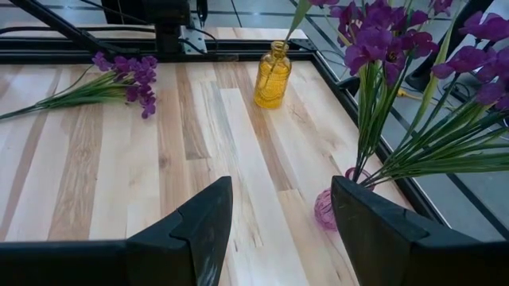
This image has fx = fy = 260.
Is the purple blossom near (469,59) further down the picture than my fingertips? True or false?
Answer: False.
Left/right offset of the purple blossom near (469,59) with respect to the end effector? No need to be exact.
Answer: 14 centimeters right.
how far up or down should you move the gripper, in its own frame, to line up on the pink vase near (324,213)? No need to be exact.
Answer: 16 centimeters down.
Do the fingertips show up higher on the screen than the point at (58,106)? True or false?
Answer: False.
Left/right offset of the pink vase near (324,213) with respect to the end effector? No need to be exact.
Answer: 8 centimeters right.
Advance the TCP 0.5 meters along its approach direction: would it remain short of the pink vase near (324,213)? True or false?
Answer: False.
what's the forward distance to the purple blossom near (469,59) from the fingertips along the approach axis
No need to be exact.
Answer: 9 centimeters.
